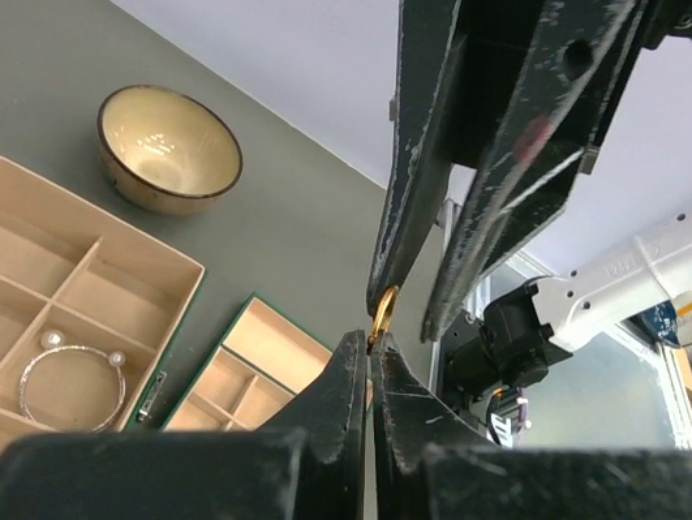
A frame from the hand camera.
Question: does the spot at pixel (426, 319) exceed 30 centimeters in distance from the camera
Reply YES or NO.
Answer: NO.

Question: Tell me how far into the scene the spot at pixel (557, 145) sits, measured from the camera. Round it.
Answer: Approximately 16 centimeters.

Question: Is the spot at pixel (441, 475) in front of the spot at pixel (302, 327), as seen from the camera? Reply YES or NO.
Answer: YES.

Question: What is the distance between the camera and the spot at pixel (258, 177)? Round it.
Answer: Approximately 60 centimeters.

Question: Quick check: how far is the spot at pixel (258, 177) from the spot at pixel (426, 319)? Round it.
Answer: Approximately 49 centimeters.

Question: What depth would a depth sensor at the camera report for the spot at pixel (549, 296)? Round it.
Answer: Approximately 49 centimeters.

